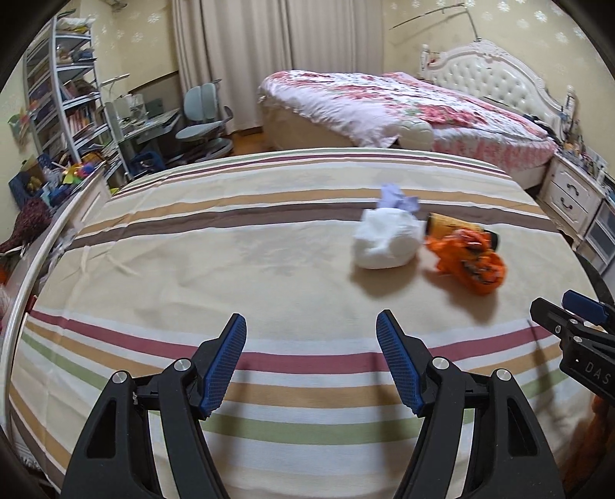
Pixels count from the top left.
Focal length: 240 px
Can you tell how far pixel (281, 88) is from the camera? 116.7 centimeters
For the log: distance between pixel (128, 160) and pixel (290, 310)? 201.1 centimeters
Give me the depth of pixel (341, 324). 13.9 centimeters
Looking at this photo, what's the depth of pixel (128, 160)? 132.4 centimeters
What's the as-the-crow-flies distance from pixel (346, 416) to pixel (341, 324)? 5.6 centimeters
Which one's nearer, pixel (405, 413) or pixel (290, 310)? Pixel (405, 413)
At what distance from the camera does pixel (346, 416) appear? 10.0 centimeters
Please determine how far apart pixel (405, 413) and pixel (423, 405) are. 5.3 centimeters
